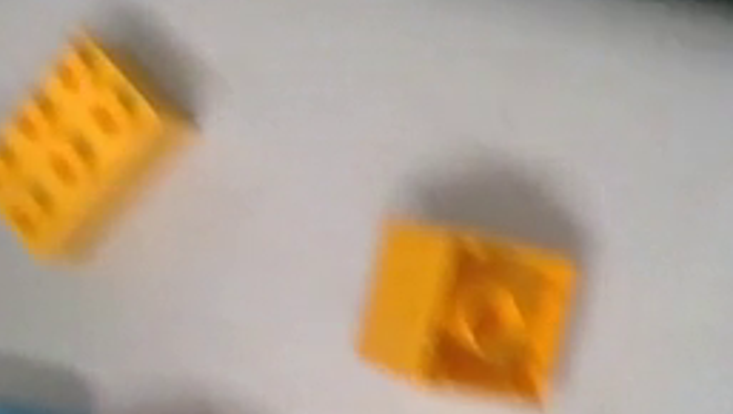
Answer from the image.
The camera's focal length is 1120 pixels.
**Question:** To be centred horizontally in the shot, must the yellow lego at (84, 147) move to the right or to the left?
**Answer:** Right.

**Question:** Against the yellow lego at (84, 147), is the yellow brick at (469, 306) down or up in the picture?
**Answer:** Down.

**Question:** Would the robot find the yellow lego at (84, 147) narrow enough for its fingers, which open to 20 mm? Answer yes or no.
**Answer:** No.

